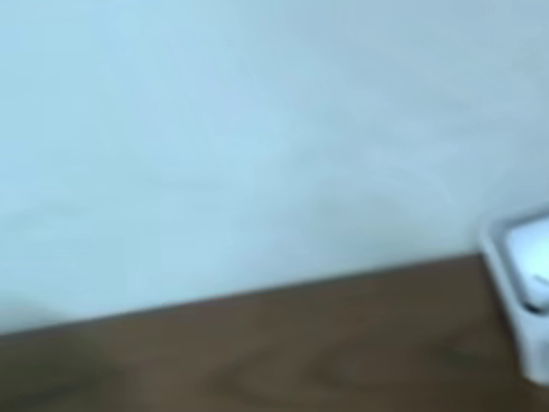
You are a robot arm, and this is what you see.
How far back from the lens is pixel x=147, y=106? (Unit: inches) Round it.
Close to 22in.

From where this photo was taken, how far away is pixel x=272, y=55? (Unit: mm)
The camera is 527mm from pixel x=272, y=55.

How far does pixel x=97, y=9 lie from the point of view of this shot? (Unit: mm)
It's roughly 514mm from the lens.

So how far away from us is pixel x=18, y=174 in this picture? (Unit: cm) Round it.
Roughly 61cm.

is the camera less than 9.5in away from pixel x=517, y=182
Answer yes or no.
no

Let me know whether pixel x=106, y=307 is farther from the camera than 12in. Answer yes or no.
yes

